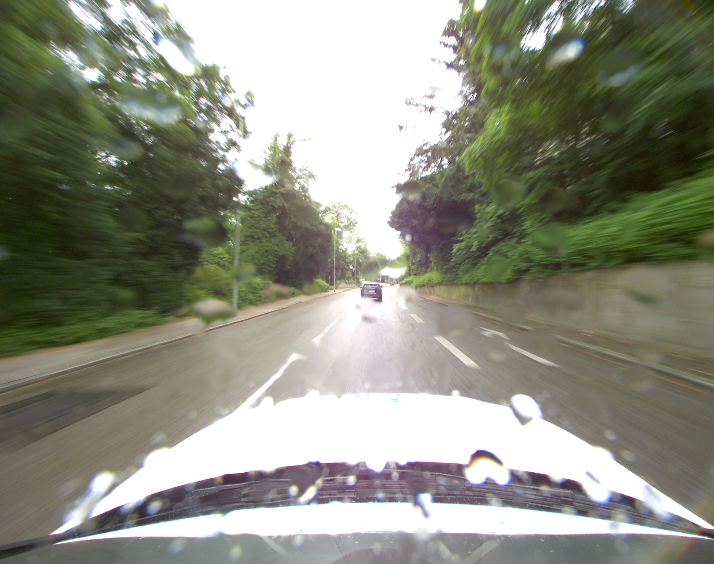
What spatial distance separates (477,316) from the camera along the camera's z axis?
1278 centimetres

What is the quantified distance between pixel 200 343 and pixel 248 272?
16.7m

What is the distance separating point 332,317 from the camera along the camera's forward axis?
13030 mm

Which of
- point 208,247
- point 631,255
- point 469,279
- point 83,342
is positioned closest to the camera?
point 631,255

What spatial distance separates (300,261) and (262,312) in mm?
15934

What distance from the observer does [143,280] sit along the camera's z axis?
1095 centimetres

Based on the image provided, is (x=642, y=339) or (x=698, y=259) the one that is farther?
(x=642, y=339)

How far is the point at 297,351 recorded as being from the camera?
22.9ft

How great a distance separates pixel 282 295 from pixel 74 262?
18549mm

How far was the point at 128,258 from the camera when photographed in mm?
11215

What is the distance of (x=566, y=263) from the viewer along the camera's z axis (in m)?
9.35

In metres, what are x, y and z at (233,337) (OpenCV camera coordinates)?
(-3.74, 1.69, 9.30)

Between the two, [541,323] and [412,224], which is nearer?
[541,323]

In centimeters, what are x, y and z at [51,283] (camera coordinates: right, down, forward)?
(-758, 3, 782)

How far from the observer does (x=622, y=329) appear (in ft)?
22.9

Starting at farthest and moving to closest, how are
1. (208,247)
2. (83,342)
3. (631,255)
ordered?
(208,247) > (83,342) > (631,255)

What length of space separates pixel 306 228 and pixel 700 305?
99.7 feet

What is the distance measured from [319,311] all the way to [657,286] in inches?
528

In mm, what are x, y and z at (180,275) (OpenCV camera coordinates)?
(-7396, -269, 12879)

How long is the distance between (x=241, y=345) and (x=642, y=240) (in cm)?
998

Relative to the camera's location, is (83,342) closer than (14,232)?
No

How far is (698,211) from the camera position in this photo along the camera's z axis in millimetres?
5175

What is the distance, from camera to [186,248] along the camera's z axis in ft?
44.1
